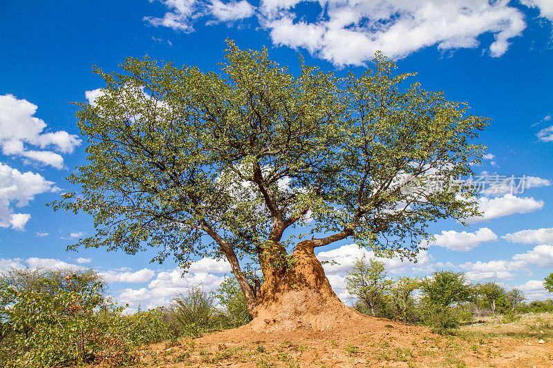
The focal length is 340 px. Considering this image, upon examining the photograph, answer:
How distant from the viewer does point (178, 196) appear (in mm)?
13742

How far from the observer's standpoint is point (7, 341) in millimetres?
14852

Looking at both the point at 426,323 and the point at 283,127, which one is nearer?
the point at 283,127

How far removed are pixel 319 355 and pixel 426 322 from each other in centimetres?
1043

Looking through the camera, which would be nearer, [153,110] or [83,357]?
[83,357]

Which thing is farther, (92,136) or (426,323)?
(426,323)

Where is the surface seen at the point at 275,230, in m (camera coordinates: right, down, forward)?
(-0.05, 2.05, 14.82)

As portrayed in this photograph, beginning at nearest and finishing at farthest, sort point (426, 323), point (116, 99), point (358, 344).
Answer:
point (358, 344), point (116, 99), point (426, 323)

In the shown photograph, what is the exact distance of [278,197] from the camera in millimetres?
15875

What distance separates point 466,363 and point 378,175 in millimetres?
7233

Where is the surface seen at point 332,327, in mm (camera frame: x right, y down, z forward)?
(1996, 5156, 12195)

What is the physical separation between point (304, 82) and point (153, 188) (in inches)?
309

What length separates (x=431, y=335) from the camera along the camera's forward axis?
11.5 metres

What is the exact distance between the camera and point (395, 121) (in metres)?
14.2

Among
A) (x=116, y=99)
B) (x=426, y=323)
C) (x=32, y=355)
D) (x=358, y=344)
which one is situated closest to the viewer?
(x=32, y=355)

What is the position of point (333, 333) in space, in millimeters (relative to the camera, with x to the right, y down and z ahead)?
(1978, 5180, 11797)

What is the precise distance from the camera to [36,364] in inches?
313

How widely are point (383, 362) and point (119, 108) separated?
1305cm

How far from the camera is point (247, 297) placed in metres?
14.3

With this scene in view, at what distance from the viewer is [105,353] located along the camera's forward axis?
8.69 metres

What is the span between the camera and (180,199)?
13.7 metres

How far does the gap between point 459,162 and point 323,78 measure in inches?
268

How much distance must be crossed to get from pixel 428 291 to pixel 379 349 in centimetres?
2572
